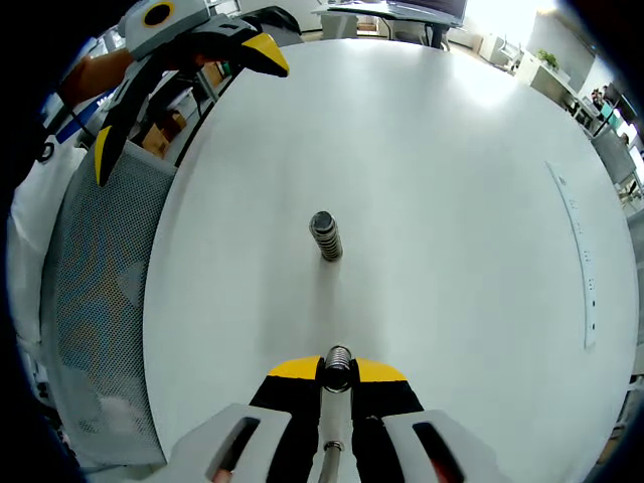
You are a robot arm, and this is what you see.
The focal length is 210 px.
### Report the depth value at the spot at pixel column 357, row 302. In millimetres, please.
155 millimetres

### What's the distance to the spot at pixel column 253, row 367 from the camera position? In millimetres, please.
145 millimetres

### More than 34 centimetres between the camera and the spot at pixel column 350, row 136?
No

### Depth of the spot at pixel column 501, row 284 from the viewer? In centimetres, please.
14.6 centimetres

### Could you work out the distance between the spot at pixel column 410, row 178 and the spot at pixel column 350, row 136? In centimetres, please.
8.1 centimetres

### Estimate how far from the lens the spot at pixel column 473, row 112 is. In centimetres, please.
21.2 centimetres

